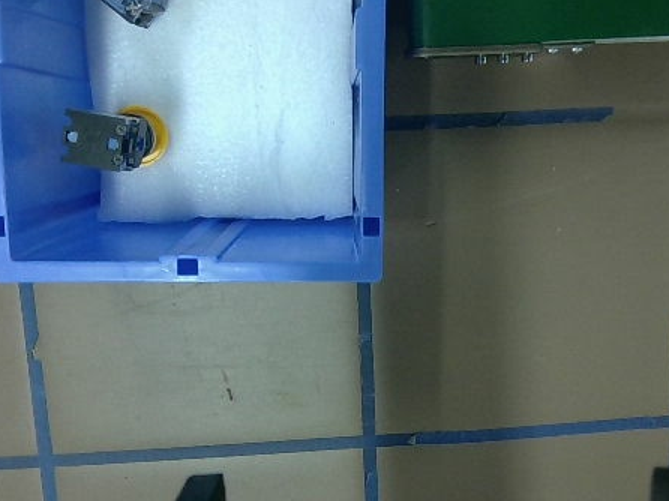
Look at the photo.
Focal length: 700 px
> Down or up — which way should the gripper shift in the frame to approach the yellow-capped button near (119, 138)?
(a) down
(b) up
b
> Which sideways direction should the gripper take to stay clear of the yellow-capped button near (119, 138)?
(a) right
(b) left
a
